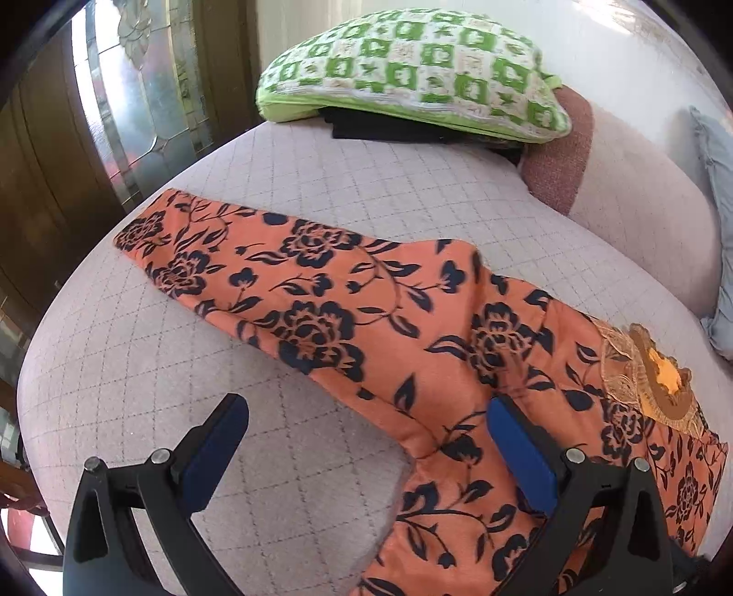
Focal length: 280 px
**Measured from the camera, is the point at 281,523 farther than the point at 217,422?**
Yes

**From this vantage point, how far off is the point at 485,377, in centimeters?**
18.8

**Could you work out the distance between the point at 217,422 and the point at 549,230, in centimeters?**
45.0

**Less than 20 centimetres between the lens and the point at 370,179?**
No

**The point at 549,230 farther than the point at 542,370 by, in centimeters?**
15.4

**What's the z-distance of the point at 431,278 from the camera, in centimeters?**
22.6

